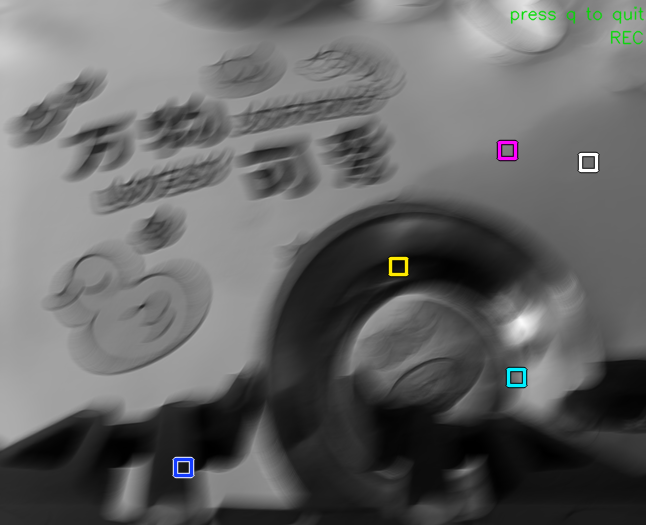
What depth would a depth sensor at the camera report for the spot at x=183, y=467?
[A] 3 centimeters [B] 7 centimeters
B
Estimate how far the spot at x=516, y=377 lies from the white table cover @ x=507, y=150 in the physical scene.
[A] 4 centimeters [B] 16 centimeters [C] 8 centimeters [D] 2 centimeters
B
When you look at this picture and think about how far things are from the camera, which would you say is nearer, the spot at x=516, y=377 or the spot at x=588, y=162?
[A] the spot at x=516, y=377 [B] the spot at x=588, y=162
A
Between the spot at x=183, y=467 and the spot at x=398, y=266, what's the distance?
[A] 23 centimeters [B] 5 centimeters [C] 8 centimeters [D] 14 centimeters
D
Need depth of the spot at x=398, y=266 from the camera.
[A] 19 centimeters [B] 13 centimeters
A
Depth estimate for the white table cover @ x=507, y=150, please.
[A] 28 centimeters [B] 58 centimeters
A
